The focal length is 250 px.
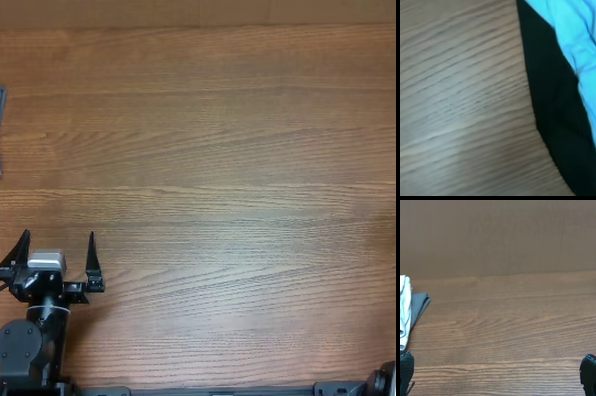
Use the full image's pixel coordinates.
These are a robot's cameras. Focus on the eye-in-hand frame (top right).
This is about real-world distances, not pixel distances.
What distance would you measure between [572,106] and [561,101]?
1.3 centimetres

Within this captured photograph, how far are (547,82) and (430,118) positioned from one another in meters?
0.142

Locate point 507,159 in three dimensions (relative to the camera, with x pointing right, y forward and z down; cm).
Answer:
(1.1, 29.1, 7.1)

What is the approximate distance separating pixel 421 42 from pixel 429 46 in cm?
1.1

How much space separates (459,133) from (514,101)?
0.241ft

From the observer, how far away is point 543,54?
0.298 metres

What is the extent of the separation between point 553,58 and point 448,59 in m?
0.123

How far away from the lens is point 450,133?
288mm

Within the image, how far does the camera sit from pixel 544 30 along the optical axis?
0.299 metres

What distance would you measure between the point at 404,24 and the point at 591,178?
10.97 inches

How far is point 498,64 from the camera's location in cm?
29.6

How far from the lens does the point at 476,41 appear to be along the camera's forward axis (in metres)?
0.296

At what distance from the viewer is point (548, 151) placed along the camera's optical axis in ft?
0.959

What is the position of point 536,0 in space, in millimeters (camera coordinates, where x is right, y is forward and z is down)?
(43, 298, -112)

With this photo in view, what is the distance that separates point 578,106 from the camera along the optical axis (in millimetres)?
294

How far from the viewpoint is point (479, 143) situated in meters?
0.290

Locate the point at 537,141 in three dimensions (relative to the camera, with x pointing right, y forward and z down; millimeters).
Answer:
(45, 293, 51)

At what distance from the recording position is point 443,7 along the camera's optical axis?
29.6cm
